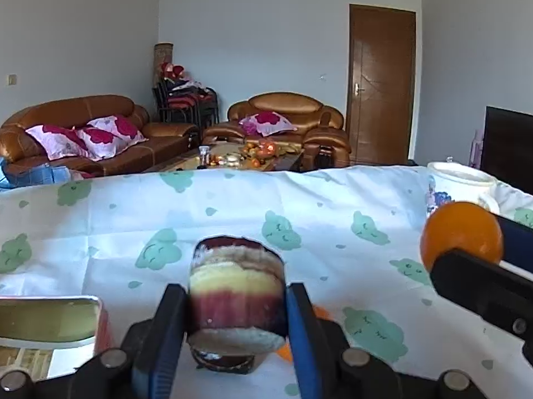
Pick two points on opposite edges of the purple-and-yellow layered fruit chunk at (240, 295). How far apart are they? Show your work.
True span: about 3.2 cm
Endpoints: (189, 294), (284, 297)
Span in the image = sqrt((284 - 189)^2 + (297 - 294)^2) = 95 px
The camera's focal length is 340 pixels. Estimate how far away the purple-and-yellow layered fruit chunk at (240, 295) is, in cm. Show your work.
Distance = focal length * true span / span in the image = 340 * 3.2 / 95 = 11.5 cm
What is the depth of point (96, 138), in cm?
254.9
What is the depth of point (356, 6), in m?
3.590
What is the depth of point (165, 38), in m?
4.333
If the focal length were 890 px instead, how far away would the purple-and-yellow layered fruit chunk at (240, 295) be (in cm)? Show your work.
Distance = focal length * true span / span in the image = 890 * 3.2 / 95 = 30.0 cm
